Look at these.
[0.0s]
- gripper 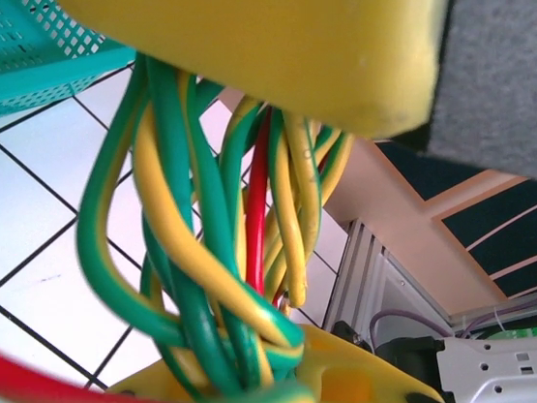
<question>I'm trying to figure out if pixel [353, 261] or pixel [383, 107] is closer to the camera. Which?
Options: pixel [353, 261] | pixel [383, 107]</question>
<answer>pixel [383, 107]</answer>
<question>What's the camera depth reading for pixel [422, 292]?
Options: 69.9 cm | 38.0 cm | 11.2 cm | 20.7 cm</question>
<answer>69.9 cm</answer>
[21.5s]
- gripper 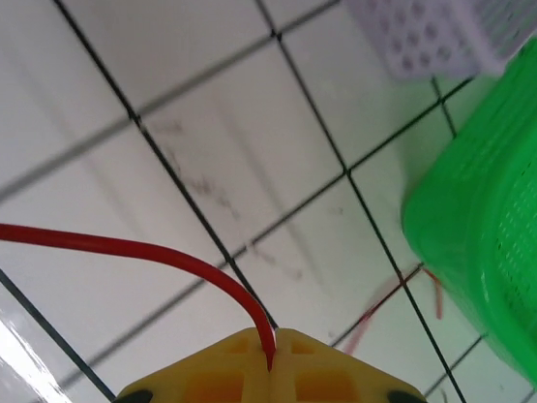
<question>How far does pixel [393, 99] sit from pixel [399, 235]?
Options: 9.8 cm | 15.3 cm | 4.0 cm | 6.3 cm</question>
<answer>9.8 cm</answer>
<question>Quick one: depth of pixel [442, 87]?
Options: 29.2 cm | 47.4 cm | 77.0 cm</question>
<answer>29.2 cm</answer>
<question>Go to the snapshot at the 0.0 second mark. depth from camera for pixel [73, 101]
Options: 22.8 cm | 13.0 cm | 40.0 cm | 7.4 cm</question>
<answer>40.0 cm</answer>
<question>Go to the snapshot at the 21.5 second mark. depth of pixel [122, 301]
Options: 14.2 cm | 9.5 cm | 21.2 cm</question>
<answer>21.2 cm</answer>
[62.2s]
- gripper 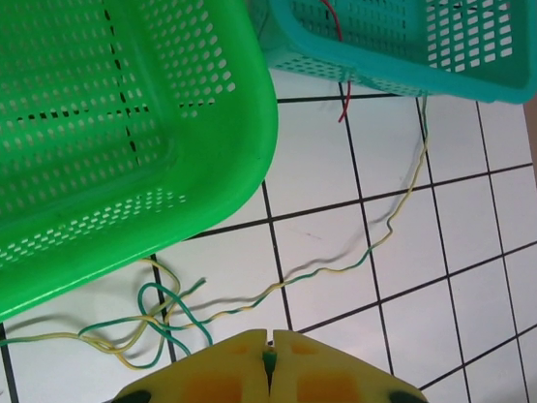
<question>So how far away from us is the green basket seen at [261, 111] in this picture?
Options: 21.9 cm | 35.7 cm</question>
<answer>21.9 cm</answer>
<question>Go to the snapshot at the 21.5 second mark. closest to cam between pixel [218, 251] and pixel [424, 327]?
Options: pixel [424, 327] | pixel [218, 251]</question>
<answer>pixel [218, 251]</answer>
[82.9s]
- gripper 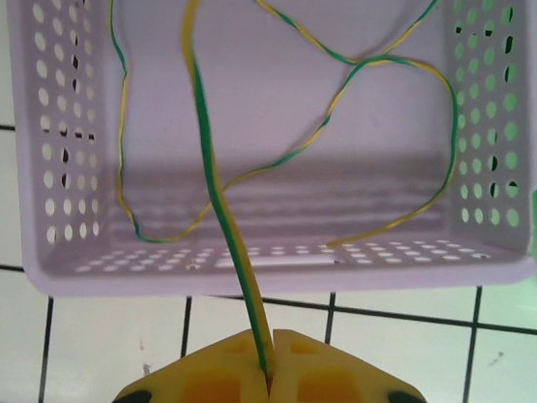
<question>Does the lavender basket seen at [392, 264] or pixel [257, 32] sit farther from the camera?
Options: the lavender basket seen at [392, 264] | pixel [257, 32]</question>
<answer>pixel [257, 32]</answer>
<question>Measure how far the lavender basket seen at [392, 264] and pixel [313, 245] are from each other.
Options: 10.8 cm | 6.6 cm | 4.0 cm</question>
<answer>6.6 cm</answer>
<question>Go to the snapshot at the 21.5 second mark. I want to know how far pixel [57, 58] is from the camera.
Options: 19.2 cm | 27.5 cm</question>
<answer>19.2 cm</answer>
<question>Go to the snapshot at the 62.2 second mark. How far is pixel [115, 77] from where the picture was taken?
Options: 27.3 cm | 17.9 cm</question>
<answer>27.3 cm</answer>
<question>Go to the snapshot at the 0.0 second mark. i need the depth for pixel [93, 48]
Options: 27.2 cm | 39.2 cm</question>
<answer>39.2 cm</answer>
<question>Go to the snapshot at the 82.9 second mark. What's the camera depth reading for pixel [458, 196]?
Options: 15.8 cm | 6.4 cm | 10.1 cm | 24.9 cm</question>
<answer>24.9 cm</answer>
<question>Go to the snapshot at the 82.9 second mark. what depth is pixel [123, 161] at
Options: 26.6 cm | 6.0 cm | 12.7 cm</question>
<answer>26.6 cm</answer>
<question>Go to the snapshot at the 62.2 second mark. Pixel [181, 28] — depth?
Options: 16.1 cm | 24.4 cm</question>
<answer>24.4 cm</answer>
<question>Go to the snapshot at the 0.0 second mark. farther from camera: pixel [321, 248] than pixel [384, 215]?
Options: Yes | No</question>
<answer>No</answer>
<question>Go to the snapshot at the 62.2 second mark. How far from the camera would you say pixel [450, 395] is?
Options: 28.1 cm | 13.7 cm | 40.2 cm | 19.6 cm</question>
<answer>40.2 cm</answer>
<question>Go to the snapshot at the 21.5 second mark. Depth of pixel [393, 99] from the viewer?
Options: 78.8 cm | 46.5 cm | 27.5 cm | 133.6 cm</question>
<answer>27.5 cm</answer>
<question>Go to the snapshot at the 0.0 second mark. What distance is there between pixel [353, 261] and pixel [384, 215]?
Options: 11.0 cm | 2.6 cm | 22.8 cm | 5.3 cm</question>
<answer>11.0 cm</answer>
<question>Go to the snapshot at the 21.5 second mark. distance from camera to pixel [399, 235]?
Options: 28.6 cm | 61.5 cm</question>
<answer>28.6 cm</answer>
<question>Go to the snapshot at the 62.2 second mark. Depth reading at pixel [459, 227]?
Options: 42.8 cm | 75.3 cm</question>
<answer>42.8 cm</answer>
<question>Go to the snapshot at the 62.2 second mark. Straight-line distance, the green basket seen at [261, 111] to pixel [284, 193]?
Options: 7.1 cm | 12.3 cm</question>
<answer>12.3 cm</answer>
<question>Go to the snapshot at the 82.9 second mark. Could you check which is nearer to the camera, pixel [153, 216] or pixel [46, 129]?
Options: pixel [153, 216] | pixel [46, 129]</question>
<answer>pixel [46, 129]</answer>
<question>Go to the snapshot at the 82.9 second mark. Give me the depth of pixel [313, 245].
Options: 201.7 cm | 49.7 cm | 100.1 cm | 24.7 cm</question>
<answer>24.7 cm</answer>
